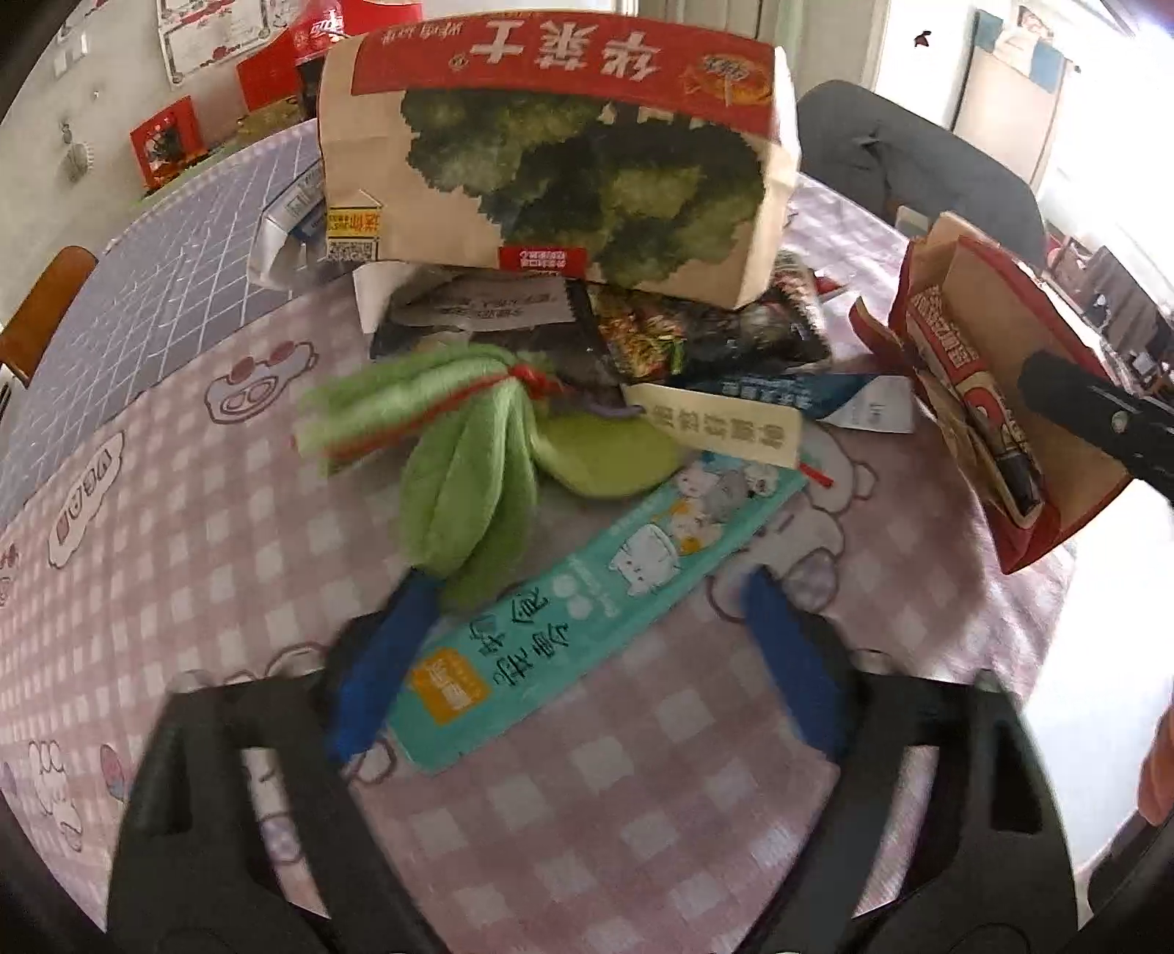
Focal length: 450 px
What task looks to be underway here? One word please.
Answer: Tidying
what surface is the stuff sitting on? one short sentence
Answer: The items are on a table covered with a pink and white checked tablecloth.
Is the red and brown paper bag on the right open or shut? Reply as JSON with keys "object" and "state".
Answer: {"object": "red and brown paper bag", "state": "open"}
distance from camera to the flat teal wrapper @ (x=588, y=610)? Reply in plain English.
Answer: I'd say 11.6 centimeters.
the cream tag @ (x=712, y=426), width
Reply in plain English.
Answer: That'd be about 1.8 centimeters.
